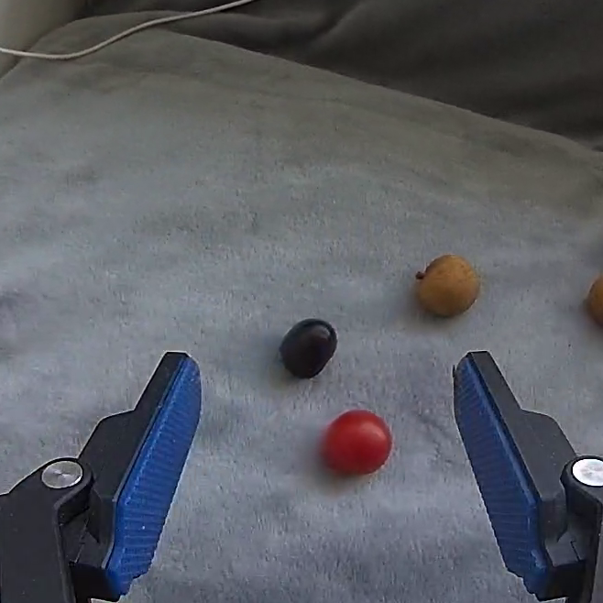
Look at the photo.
### Is pulling the tan fruit at pixel (448, 286) to the right in the photo a way to move it away from the red tomato at pixel (356, 439)?
(1) yes (2) no
(1) yes

### Which way would a fan aimed from the tan fruit at pixel (448, 286) at the red tomato at pixel (356, 439) push the air, right or left as seen by the camera?
(1) right (2) left
(2) left

